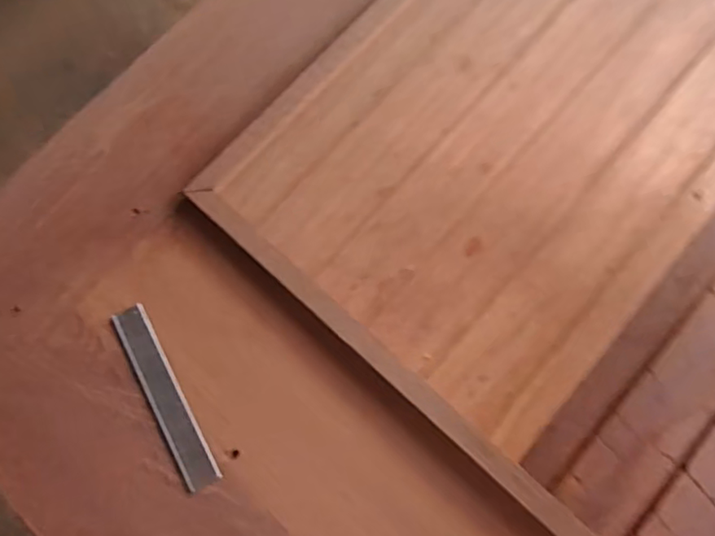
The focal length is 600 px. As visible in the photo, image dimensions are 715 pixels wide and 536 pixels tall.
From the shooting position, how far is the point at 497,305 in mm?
414

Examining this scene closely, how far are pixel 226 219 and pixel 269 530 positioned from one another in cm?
19.4

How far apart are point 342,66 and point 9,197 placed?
0.256 metres

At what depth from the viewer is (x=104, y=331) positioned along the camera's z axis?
380mm

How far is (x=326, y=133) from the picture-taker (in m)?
0.426

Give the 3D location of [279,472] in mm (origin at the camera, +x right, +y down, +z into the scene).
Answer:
(-49, 125, 376)

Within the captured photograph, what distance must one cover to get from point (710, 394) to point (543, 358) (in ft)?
0.335

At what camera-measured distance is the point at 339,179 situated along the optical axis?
1.389ft

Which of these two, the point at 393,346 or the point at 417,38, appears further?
the point at 417,38

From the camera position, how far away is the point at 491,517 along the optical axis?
1.228ft

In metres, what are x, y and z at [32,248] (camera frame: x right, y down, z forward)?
(-0.223, -0.013, 0.390)

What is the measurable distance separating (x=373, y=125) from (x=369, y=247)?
0.299ft

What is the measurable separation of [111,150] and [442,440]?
0.293 meters

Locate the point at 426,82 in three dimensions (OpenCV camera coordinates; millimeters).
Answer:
(49, -137, 440)

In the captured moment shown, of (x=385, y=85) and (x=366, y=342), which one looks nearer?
(x=366, y=342)

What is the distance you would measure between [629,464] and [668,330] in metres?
0.089

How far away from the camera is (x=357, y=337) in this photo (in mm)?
391

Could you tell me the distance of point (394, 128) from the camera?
0.434m

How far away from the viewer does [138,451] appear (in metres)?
0.369

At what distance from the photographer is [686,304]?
1.390 ft

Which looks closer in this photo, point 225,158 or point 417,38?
point 225,158
